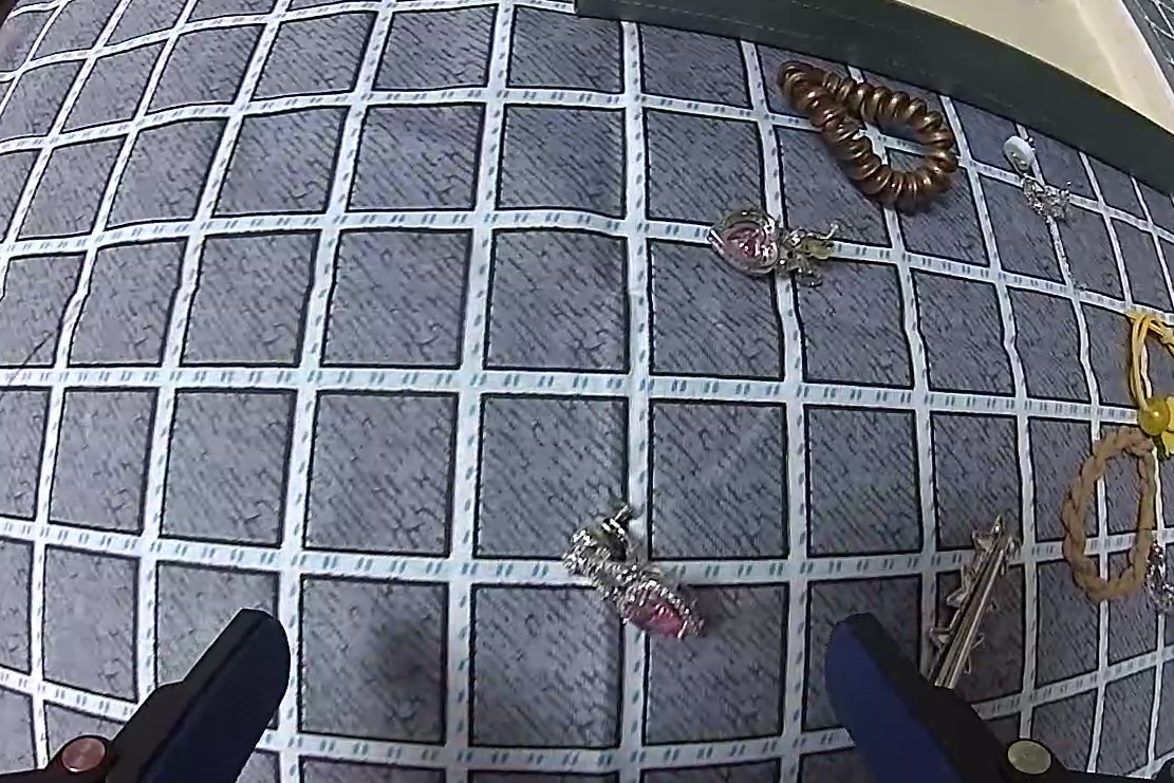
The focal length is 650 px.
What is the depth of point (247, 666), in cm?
9.0
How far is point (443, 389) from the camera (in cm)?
14.8
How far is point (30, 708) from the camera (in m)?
0.122
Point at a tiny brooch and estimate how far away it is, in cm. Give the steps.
Position in the image: (634, 578)
Edge pixels: (589, 522), (661, 635)
Size in the image = √((661 − 589)² + (635 − 522)²) = 134 px
Actual size ≈ 3.0 cm
Distance = focal length × actual size ÷ size in the image = 650 × 3.0 ÷ 134 = 14.6 cm
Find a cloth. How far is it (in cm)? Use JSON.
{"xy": [379, 298], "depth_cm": 15.2}
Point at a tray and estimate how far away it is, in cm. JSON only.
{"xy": [865, 15], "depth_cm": 15.6}
